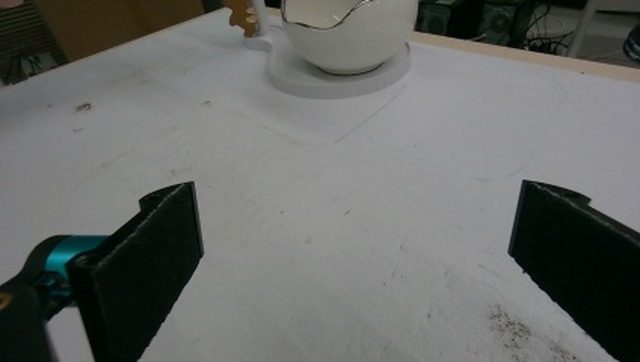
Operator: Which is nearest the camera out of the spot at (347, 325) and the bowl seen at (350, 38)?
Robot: In the comparison between the spot at (347, 325) and the bowl seen at (350, 38), the closer to the camera is the spot at (347, 325).
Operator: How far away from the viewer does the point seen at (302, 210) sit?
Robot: The distance between the lens and the point seen at (302, 210) is 22.4 centimeters.
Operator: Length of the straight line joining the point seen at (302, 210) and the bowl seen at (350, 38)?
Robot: The real-world distance between the point seen at (302, 210) and the bowl seen at (350, 38) is approximately 16.3 centimeters.
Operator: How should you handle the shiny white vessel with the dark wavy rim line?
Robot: Grip it gently and keep it level, since it looks like it could be breakable ceramic.
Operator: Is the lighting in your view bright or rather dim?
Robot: The lighting is rather dim, giving the white surface a greyish look.
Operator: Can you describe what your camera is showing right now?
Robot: My two dark gripper jaws are open over a scuffed white tabletop, with a glossy white bowl-like vessel on a pale round base near the far edge and cables and equipment in the background.
